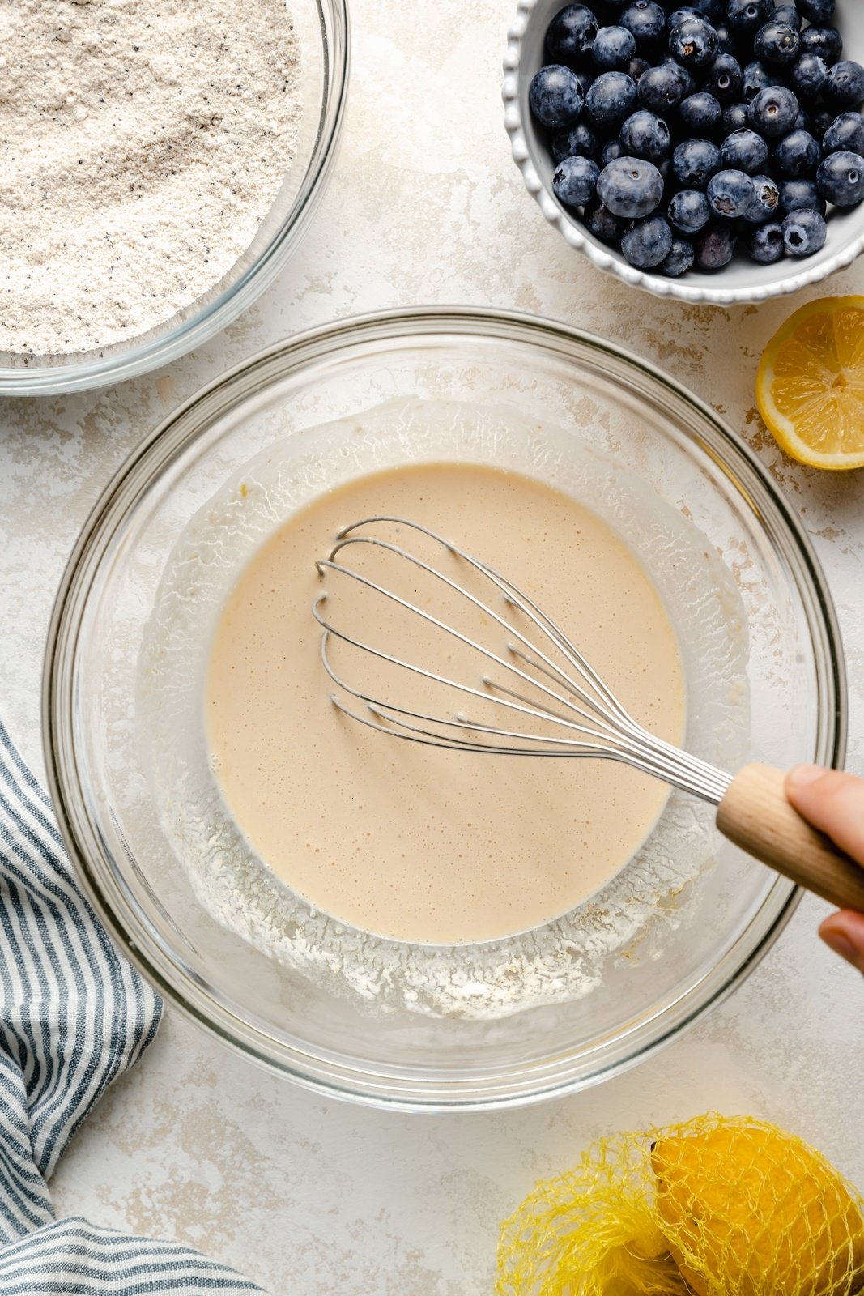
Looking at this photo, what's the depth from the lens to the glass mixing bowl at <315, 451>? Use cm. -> It's 52.2 centimetres away.
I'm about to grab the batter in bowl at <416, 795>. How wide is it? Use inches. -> It's about 6.1 inches across.
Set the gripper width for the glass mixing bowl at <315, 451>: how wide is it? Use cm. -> That'd be about 25.4 centimetres.
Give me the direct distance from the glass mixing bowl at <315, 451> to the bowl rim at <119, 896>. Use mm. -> Roughly 154 millimetres.
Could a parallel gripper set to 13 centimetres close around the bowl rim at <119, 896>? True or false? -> false
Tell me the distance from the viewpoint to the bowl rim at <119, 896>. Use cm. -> It's 50.0 centimetres away.
